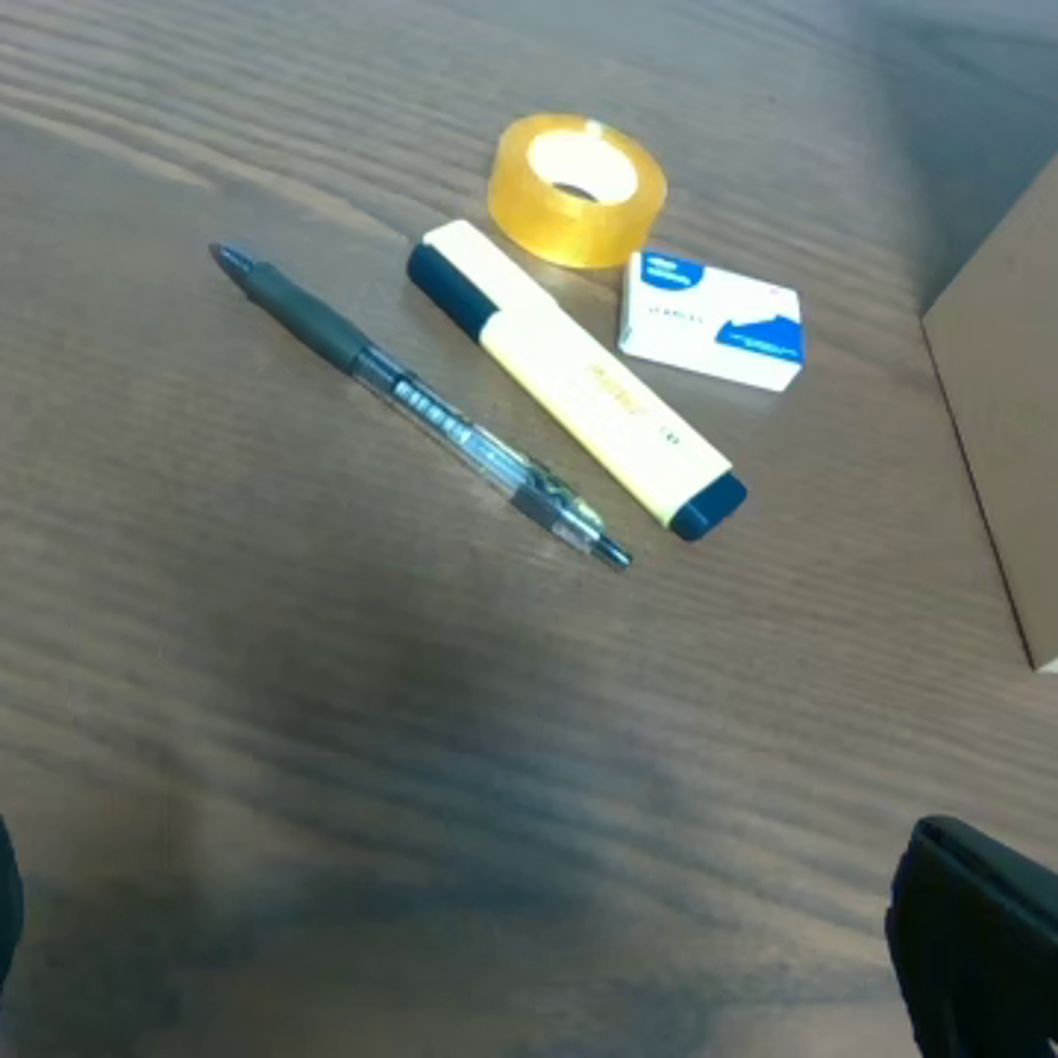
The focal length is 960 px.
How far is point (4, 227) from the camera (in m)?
0.26
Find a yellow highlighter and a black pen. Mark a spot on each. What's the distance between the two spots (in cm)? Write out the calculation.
Yellow highlighter: pixel (601, 401), depth ≈ 25.5 cm
Black pen: pixel (327, 333), depth ≈ 25.5 cm
Gap in the image plane ≈ 7.5 cm
Depth gap = 25.5 − 25.5 = 0.0 cm
Total distance = √(gap in the image plane² + depth gap²) = √(7.5² + 0.0²) = 7.5 cm
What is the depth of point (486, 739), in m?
0.21
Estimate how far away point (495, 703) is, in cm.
21.6
